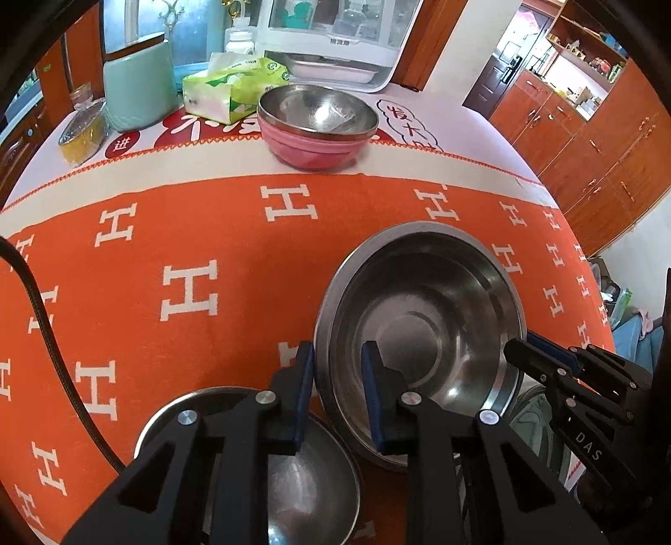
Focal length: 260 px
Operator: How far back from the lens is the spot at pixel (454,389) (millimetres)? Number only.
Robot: 169
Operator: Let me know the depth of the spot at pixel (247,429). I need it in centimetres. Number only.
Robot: 6.3
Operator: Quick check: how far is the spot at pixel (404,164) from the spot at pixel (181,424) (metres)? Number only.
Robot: 0.338
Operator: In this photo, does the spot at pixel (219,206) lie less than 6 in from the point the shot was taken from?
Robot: No.
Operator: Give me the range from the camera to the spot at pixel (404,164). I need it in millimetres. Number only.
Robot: 299
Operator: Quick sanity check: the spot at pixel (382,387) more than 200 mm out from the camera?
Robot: No.
